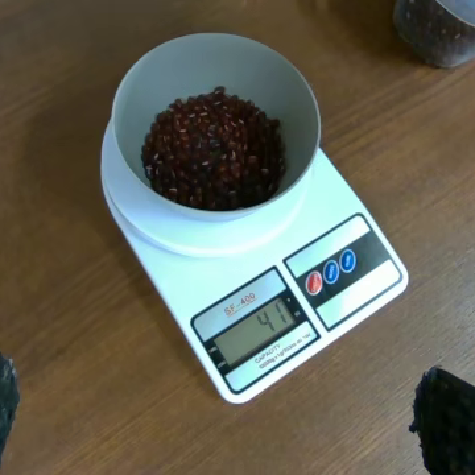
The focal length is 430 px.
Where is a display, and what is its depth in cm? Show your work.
Position in the image: (268, 322)
Endpoints: (221, 353), (287, 310)
Size in the image = √((287 - 221)² + (353 - 310)²) = 79 px
Real size ≈ 5.1 cm
Distance from the camera = focal length · real size / size in the image = 430 · 5.1 / 79 = 27.8 cm
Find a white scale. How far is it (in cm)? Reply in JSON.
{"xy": [271, 279], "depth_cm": 28.4}
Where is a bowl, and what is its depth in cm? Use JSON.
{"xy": [201, 61], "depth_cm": 27.6}
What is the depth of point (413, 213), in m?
0.329
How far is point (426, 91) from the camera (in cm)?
36.6
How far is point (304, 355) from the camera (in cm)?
27.7
